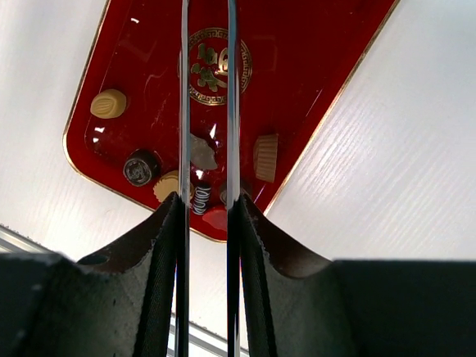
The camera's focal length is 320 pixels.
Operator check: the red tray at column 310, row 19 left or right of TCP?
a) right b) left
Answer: a
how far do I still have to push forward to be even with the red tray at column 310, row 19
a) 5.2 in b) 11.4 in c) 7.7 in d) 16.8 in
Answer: a
